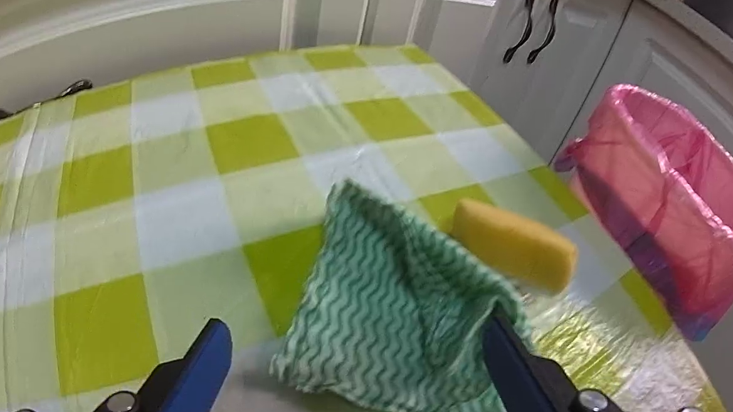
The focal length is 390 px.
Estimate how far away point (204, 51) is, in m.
0.335
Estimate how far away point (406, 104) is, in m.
0.323
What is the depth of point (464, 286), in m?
0.168
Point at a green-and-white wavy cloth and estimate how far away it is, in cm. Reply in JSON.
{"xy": [397, 302], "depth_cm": 18.2}
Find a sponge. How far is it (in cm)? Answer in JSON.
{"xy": [515, 245], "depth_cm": 17.4}
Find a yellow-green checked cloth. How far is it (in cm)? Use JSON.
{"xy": [38, 259], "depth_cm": 16.7}
